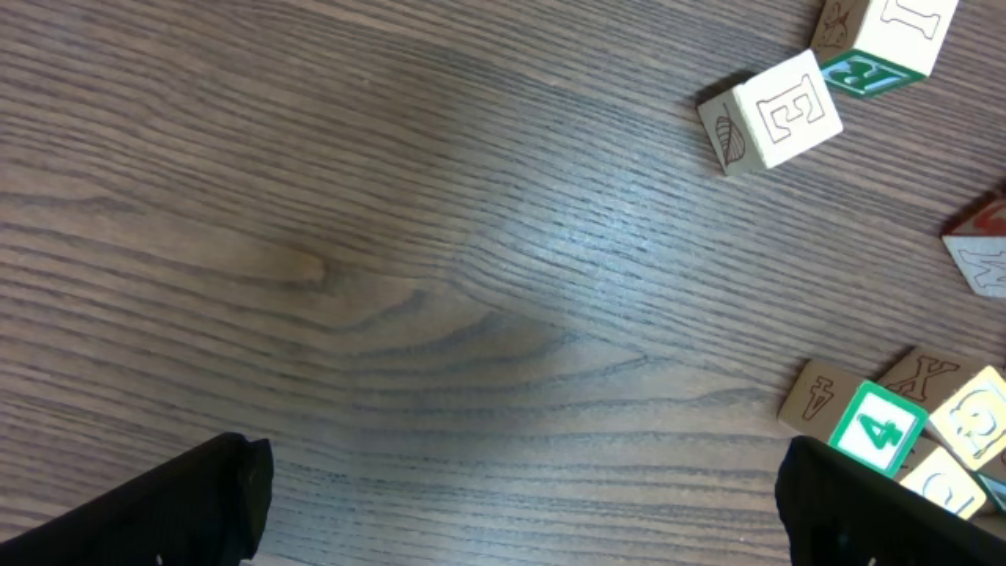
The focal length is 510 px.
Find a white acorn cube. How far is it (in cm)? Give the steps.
Pixel: (771, 118)
Edges: (752, 79), (791, 158)
Span in pixels = √((791 - 752)² + (158 - 79)²) = 88 px
True span ≈ 3.0 cm
Distance from the camera = focal length × true span / span in pixels = 510 × 3.0 / 88 = 17.4 cm
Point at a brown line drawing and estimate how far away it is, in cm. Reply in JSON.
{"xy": [822, 393], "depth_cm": 19.7}
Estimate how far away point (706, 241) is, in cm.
20.5
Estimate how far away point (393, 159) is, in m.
0.194
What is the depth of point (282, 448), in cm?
20.1
